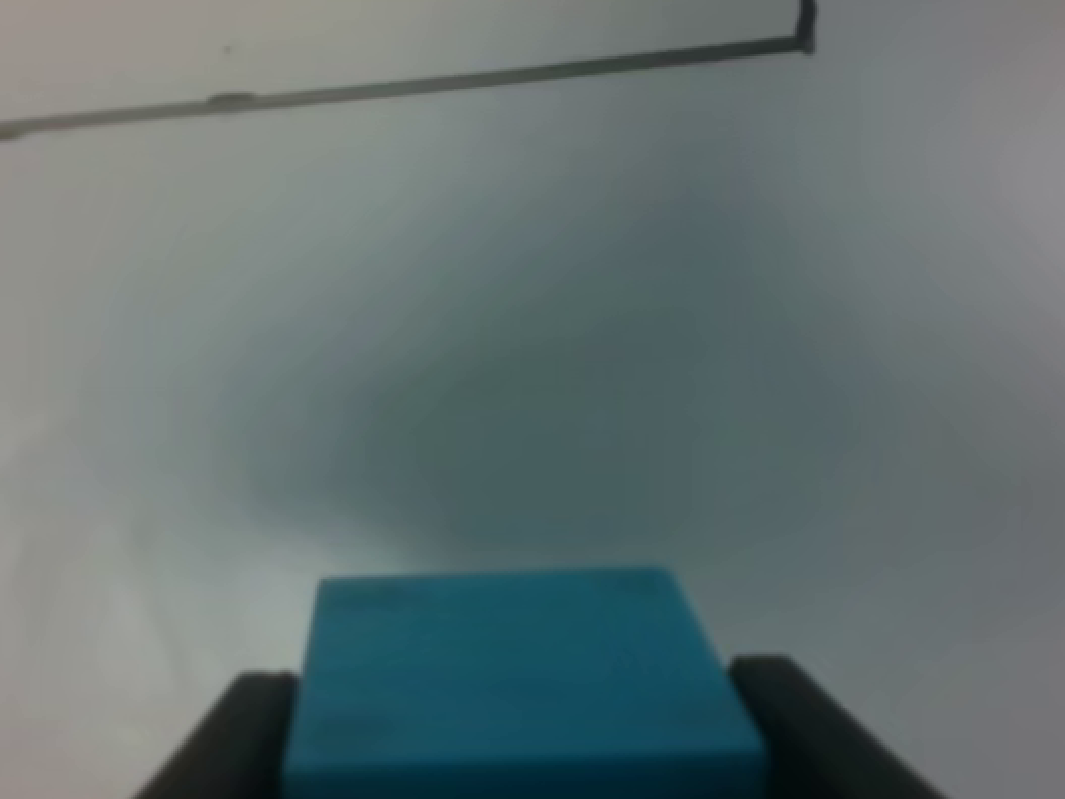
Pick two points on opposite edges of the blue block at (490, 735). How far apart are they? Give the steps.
True size: about 3.9 cm
Endpoints: (293, 735), (759, 735)
Size in the image = 759 - 293 = 466 px
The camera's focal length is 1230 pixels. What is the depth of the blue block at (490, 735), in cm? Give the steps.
Depth = focal length * true size / size in the image = 1230 * 3.9 / 466 = 10.3 cm
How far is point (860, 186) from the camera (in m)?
0.20
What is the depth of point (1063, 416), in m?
0.20
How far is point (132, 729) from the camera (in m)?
0.22
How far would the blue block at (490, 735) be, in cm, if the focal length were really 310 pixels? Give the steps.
Depth = focal length * true size / size in the image = 310 * 3.9 / 466 = 2.6 cm
